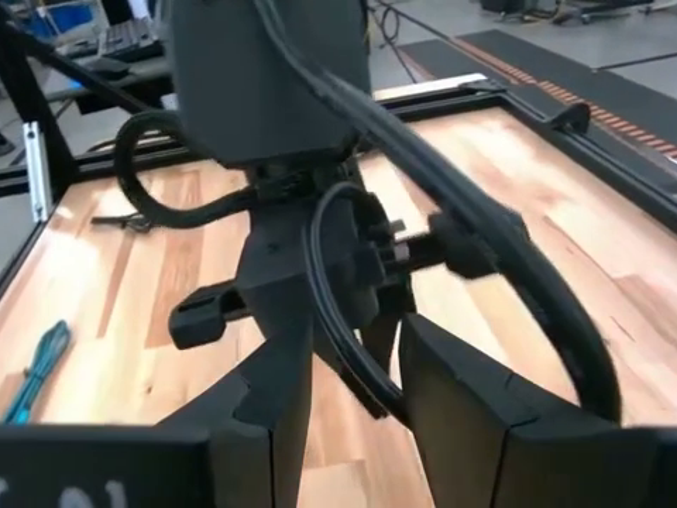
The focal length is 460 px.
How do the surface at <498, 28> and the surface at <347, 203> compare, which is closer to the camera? I'd say the surface at <347, 203>.
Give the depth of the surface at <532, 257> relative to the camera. That's 81 millimetres.
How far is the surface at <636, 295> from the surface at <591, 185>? The distance is about 200 millimetres.
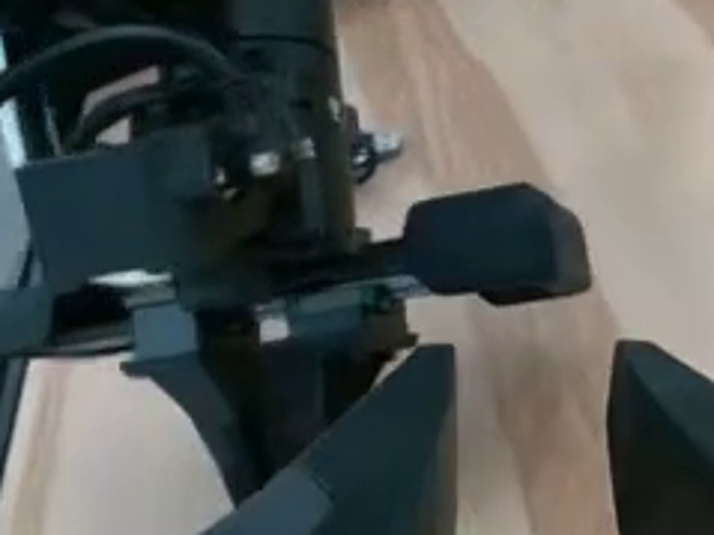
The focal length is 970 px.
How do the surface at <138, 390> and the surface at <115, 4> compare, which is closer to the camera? I'd say the surface at <115, 4>.
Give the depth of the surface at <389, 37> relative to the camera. That's 528 millimetres.
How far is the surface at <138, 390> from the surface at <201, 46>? The distance is about 184 millimetres.
